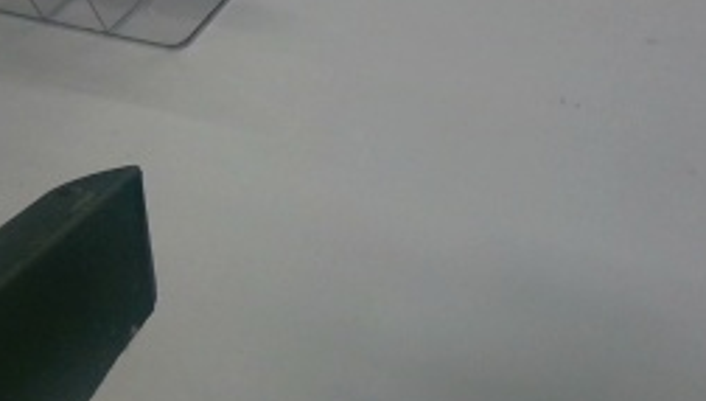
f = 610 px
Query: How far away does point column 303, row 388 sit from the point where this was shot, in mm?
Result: 178 mm
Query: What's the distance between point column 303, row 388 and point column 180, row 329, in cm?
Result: 4.5 cm
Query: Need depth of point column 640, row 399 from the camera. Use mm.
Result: 163 mm
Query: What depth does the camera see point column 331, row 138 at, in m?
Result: 0.233 m
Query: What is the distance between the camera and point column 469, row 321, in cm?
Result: 18.3 cm
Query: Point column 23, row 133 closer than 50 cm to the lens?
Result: yes
